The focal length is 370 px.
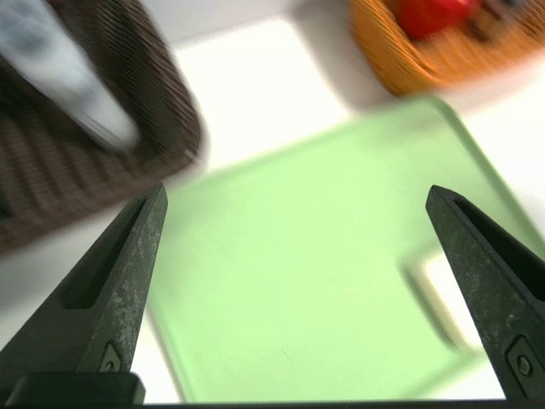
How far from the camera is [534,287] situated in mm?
86

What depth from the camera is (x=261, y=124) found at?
400 mm

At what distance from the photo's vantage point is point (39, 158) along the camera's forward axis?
13.51 inches

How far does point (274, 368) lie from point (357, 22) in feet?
1.272

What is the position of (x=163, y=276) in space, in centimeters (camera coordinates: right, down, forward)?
(-9.8, 6.5, 32.9)

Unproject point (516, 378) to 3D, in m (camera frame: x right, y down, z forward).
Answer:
(0.055, 0.039, 0.081)

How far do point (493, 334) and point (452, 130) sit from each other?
392 mm

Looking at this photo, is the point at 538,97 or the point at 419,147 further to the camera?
the point at 538,97

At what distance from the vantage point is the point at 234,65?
0.425 metres

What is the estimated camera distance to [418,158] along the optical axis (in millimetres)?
409

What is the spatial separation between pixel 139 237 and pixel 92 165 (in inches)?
11.46

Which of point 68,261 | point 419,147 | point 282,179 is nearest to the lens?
point 68,261

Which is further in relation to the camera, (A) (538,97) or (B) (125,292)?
(A) (538,97)

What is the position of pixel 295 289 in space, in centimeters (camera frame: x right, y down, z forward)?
(2.1, 7.9, 34.0)

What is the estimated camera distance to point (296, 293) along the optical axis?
339mm

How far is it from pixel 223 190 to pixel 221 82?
0.438 ft

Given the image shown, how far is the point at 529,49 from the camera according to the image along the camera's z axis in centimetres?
37.6

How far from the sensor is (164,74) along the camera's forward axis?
0.946ft

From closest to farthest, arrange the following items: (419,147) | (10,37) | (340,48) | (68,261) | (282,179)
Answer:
(10,37) < (68,261) < (282,179) < (419,147) < (340,48)

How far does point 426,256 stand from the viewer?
0.368 metres

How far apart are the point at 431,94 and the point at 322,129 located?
5.64 inches

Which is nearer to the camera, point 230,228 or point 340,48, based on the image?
point 230,228

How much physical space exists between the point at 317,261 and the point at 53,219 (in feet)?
0.732
